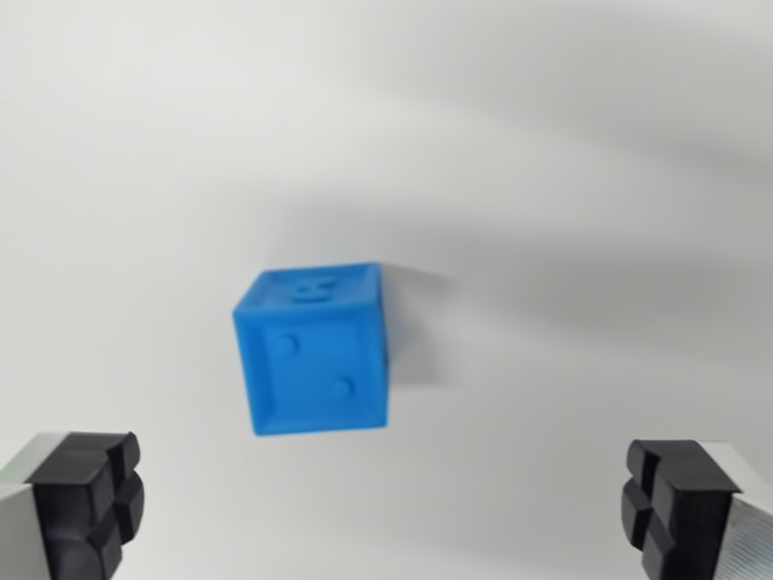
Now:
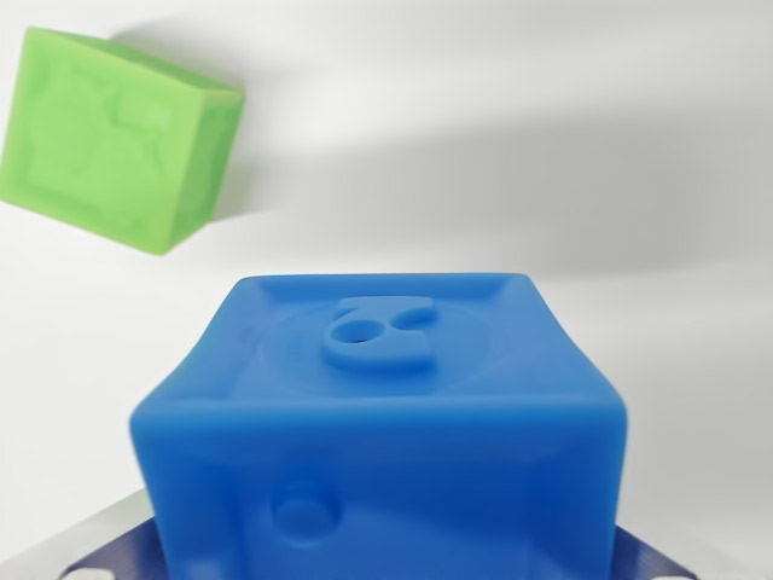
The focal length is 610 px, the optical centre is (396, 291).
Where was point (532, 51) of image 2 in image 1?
out of view
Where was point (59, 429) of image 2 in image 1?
out of view
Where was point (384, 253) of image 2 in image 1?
[79, 78]
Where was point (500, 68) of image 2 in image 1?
out of view
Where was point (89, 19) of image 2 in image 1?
out of view
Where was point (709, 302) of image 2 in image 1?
[370, 246]
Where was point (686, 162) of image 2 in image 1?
[380, 106]
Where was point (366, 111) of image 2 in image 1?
out of view
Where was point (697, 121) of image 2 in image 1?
[398, 71]
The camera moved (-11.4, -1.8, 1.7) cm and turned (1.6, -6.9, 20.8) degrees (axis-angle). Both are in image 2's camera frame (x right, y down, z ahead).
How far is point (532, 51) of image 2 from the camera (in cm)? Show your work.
Match in image 1: out of view, so can't triangulate
Depth ≈ 22.6 cm
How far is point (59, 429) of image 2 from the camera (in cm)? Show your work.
Match in image 1: out of view, so can't triangulate
Depth ≈ 27.3 cm
